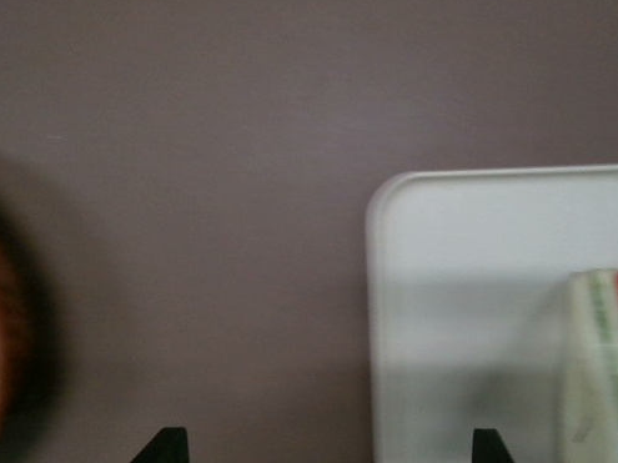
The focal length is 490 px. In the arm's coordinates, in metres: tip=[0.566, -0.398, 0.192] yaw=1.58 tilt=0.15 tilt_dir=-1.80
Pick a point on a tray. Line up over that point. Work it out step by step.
Tray: at (473, 251)
Going straight down, the gripper lands at: (389, 318)
Offset right in the image ≈ 0.058 m
Offset up in the image ≈ 0.047 m
Image right, in the arm's axes = (cos(yaw), sin(yaw)) = (cos(1.58), sin(1.58)) = (-0.009, 1.000)
Image up, in the arm's axes = (-sin(yaw), cos(yaw)) = (-1.000, -0.009)
Move = offset right × image right + offset up × image up = 0.058 × (-0.009, 1.000) + 0.047 × (-1.000, -0.009) = (-0.048, 0.058) m
Goal = tip + move = (0.566, -0.398) + (-0.048, 0.058) = (0.518, -0.340) m
Length of the move = √((-0.048)² + 0.058²) = 0.075 m
Lined up before moving (within 0.02 m)? 0.075 ≥ 0.02, so no
